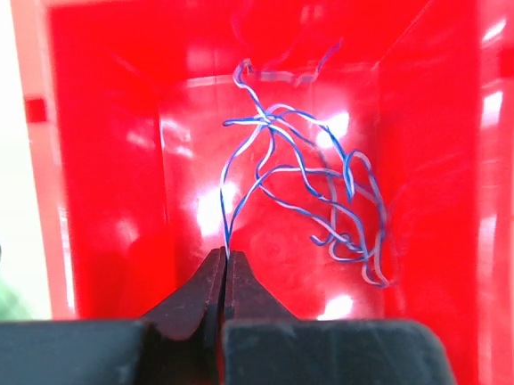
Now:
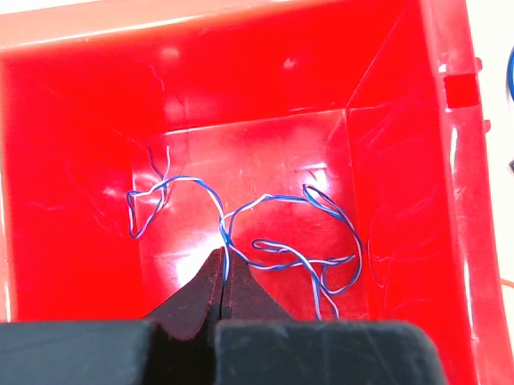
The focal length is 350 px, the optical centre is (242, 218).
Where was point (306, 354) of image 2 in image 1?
on the gripper
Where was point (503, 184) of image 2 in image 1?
out of view
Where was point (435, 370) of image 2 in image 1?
on the gripper
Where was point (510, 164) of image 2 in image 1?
out of view
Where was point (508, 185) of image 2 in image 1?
out of view
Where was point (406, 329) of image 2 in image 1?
on the gripper
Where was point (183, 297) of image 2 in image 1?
on the gripper
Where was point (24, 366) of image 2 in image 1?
on the gripper
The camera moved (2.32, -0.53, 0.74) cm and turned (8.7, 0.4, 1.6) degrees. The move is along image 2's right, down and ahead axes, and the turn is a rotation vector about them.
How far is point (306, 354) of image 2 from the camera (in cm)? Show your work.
Same point in image 1: it moves with the camera, so can't triangulate
Depth by eye ≈ 3.1 cm
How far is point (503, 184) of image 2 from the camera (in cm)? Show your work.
Same point in image 1: out of view, so can't triangulate
Depth by eye ≈ 14.3 cm
